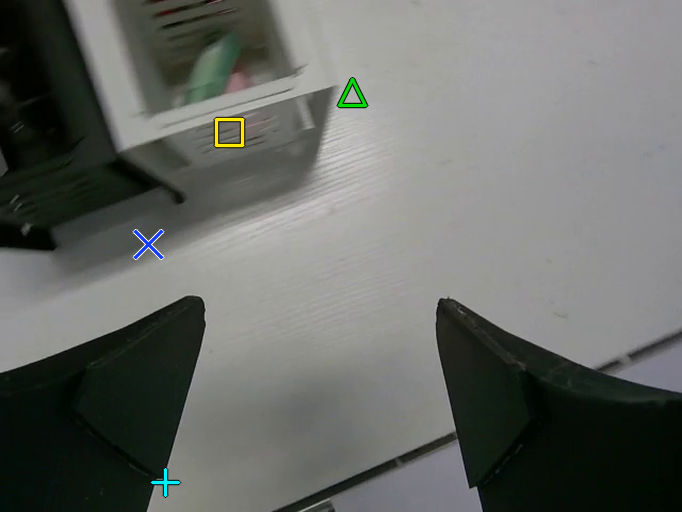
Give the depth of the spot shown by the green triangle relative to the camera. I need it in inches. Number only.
13.2
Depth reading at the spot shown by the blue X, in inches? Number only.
12.5
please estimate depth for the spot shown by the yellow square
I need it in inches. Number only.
9.5
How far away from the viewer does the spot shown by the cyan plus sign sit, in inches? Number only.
12.5
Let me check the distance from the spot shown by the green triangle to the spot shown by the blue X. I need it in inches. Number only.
7.8
